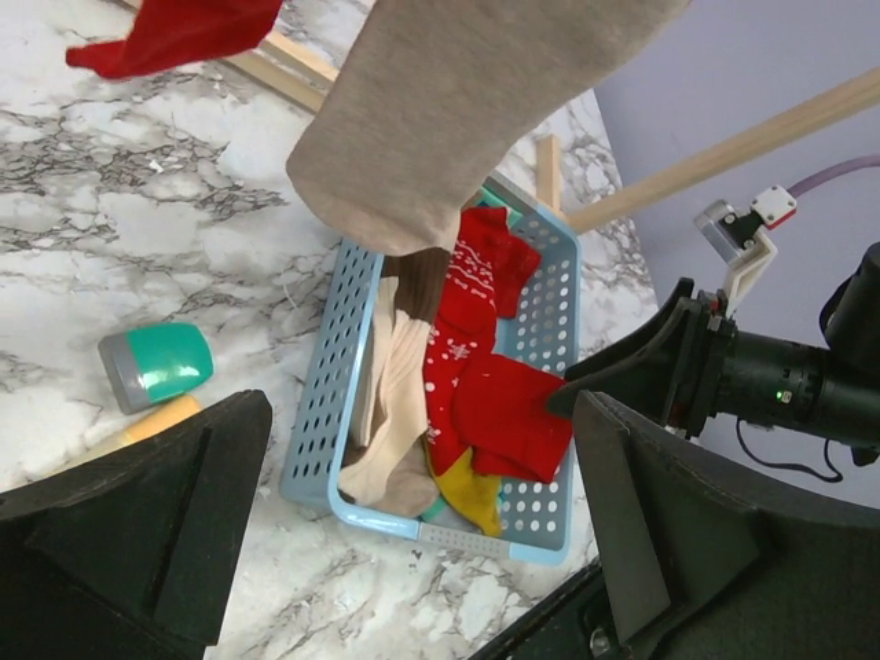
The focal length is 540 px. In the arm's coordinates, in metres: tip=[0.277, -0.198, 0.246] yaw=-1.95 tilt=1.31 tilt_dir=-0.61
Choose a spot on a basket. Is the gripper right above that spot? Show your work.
Basket: pixel (539, 337)
Where the gripper would land: (176, 474)
Gap right in the image ≈ 0.281 m
Gap up in the image ≈ 0.139 m
Image right, in the arm's axes = (cos(yaw), sin(yaw)) = (cos(-1.95), sin(-1.95)) = (-0.370, -0.929)
Image up, in the arm's axes = (-sin(yaw), cos(yaw)) = (0.929, -0.370)
Move = gap right · image right + gap up · image up = 0.281 · (-0.370, -0.929) + 0.139 · (0.929, -0.370) = (0.025, -0.312) m
New position = tip + move = (0.277, -0.198) + (0.025, -0.312) = (0.302, -0.510) m
Length of the move = √(0.025² + (-0.312)²) = 0.313 m
Lined up (within 0.02 m)? 0.313 ≥ 0.02, so no
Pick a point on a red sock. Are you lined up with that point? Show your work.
Red sock: pixel (517, 440)
Where the gripper would land: (176, 474)
Gap right in the image ≈ 0.218 m
Gap up in the image ≈ 0.034 m
Image right, in the arm's axes = (cos(yaw), sin(yaw)) = (cos(-1.95), sin(-1.95)) = (-0.370, -0.929)
Image up, in the arm's axes = (-sin(yaw), cos(yaw)) = (0.929, -0.370)
Move = gap right · image right + gap up · image up = 0.218 · (-0.370, -0.929) + 0.034 · (0.929, -0.370) = (-0.049, -0.215) m
New position = tip + move = (0.277, -0.198) + (-0.049, -0.215) = (0.228, -0.413) m
Length of the move = √((-0.049)² + (-0.215)²) = 0.221 m
Lined up (within 0.02 m)? 0.221 ≥ 0.02, so no
